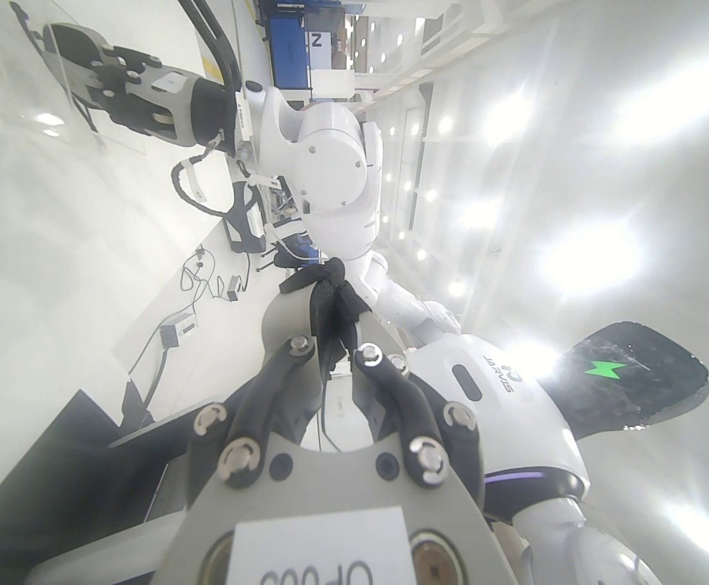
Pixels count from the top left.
Query: Any idea how far the blue panel at (298, 40) is from point (204, 444)?
1. 6.37 meters
2. 19.47 meters
3. 13.42 meters
4. 9.25 meters
Result: 1
Query: I need to know: is point (204, 444) over 0.05 meters from the camera?
1. Yes
2. No
Result: 1
Query: point (350, 28) vs point (532, 348), which is further away
1. point (532, 348)
2. point (350, 28)
Result: 2
Query: Compare point (109, 307) with the blue panel at (298, 40): which one is closer to the camera?
1. the blue panel at (298, 40)
2. point (109, 307)
Result: 2
Query: Compare the depth of point (539, 380) and point (504, 170). Which is farther?
1. point (539, 380)
2. point (504, 170)
Result: 2
Query: How far off is point (67, 457) from whoever took this picture?
1. 0.48 meters
2. 0.67 meters
Result: 1
